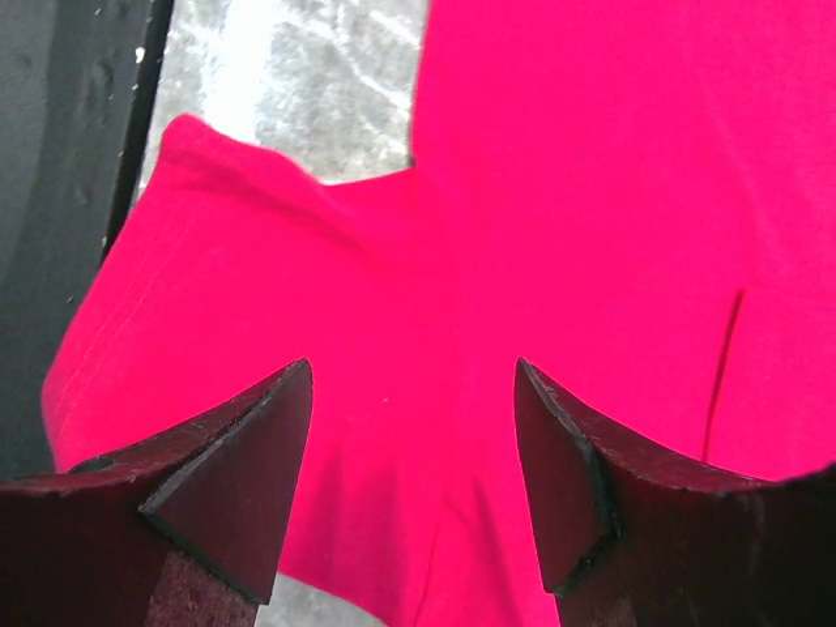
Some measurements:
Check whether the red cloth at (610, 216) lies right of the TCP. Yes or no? yes
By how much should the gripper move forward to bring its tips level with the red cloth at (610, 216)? Still 4.8 inches.
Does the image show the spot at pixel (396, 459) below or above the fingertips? In the image, the spot at pixel (396, 459) is below the fingertips.
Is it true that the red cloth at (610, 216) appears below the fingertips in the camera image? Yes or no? No.
